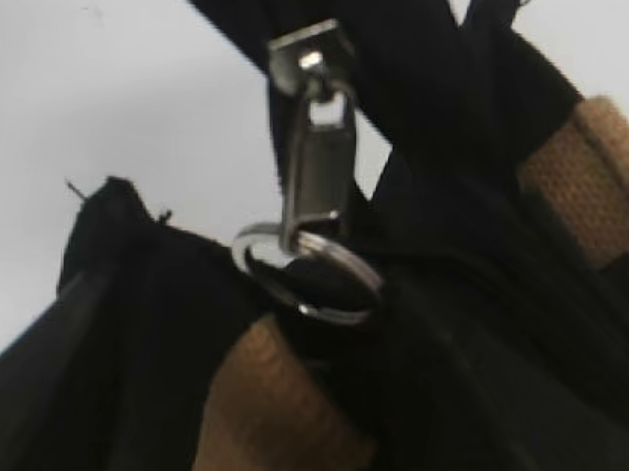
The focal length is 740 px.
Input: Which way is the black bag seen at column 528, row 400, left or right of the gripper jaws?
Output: right
